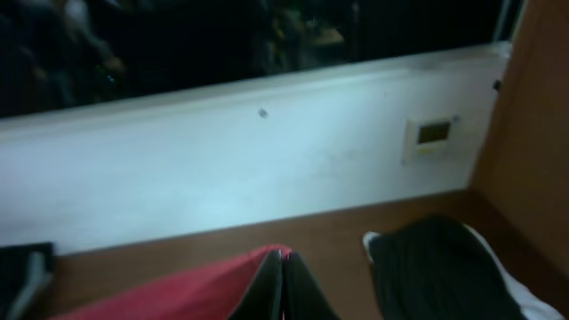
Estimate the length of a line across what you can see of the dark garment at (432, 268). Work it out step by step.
Real size ≈ 25.9 cm
Opposite edges: (373, 268), (496, 268)
Size in pixels = 496 − 373 = 123 px
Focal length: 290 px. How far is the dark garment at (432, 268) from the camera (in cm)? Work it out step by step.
Depth = focal length × real size ÷ size in pixels = 290 × 25.9 ÷ 123 = 61.1 cm
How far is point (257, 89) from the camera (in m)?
0.62
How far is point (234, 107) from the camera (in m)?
0.63
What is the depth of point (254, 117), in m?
0.65
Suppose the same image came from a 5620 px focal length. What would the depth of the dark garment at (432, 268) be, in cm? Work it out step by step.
Depth = focal length × real size ÷ size in pixels = 5620 × 25.9 ÷ 123 = 1183.4 cm
